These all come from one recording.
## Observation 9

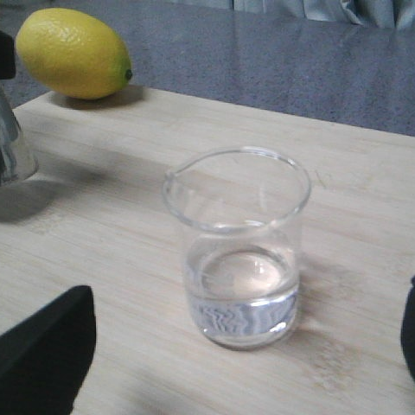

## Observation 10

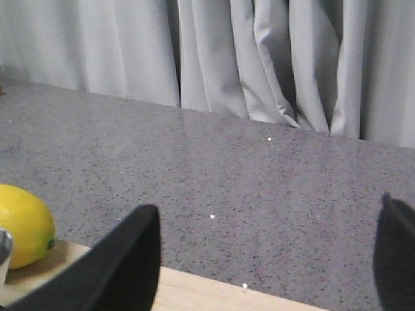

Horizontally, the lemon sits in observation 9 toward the left.
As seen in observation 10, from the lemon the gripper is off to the right.
